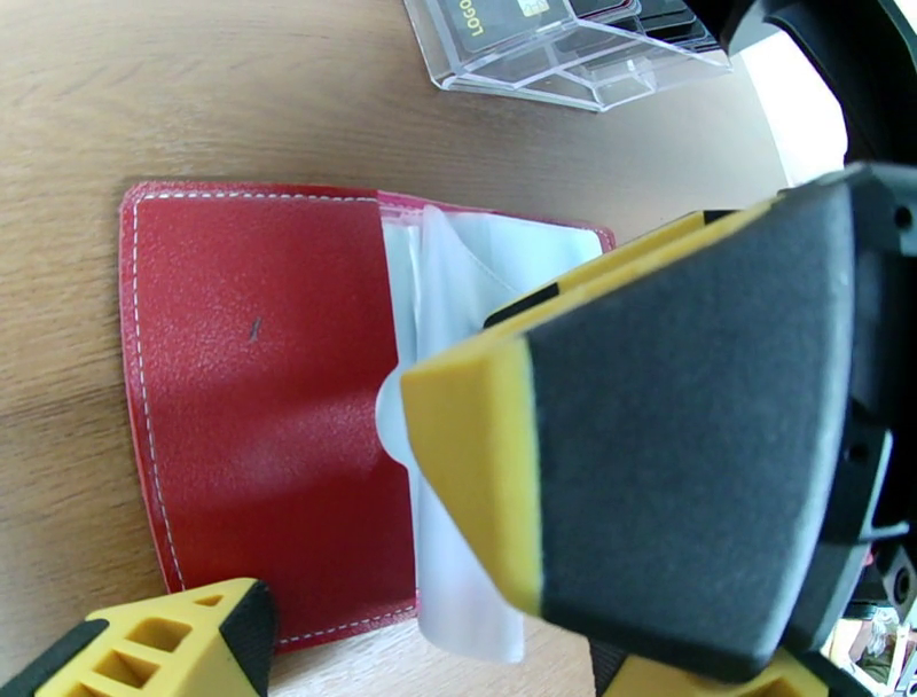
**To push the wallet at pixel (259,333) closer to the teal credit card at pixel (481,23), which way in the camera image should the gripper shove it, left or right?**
right

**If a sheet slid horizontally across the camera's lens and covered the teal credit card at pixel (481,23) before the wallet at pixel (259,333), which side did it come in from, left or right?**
right

